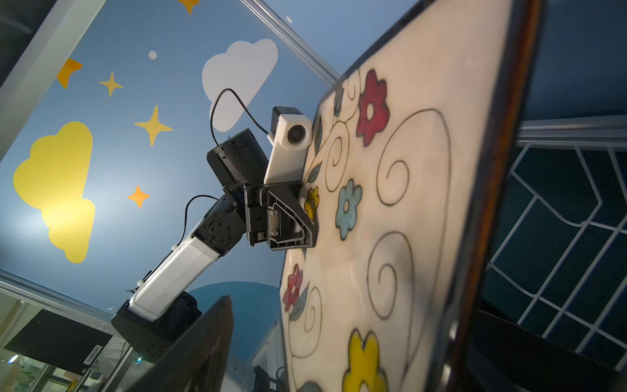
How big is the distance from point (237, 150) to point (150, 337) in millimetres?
340

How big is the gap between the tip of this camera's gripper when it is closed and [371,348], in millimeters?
31

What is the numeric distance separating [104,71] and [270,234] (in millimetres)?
734

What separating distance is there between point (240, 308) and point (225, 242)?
0.620 m

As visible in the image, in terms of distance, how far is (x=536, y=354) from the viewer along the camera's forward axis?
0.551 ft

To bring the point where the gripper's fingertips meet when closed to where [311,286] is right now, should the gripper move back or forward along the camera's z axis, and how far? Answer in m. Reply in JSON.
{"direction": "forward", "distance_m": 0.086}

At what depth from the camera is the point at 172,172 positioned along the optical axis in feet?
2.251

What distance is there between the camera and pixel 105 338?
67.7cm

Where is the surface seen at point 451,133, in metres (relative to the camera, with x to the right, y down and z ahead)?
(0.042, -0.014, 0.067)

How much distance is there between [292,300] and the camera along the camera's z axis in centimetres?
21.3

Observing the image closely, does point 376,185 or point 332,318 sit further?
point 332,318

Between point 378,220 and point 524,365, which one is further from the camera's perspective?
point 524,365

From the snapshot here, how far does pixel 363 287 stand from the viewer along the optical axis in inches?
4.42

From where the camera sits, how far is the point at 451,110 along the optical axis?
0.220 ft

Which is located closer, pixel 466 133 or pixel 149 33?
pixel 466 133

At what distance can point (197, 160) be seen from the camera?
2.282ft

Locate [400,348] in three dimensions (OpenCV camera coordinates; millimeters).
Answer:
(32, 57, 81)

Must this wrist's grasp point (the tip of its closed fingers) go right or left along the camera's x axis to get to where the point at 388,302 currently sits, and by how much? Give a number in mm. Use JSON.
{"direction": "right", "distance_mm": 31}

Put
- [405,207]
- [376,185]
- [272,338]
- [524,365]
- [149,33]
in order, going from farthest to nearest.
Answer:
[272,338]
[149,33]
[524,365]
[376,185]
[405,207]

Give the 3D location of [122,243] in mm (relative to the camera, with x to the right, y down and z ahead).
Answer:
(-599, 175, 685)

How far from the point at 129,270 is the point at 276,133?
30.78 inches

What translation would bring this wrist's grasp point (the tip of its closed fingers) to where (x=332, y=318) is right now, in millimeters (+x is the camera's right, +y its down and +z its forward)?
(11, 28, 42)

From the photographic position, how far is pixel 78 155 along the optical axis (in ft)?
2.050

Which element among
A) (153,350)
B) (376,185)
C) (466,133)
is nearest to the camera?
(466,133)

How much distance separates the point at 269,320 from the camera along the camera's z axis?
2.801 ft

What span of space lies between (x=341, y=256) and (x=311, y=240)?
0.056m

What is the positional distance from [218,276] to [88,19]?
2.541 ft
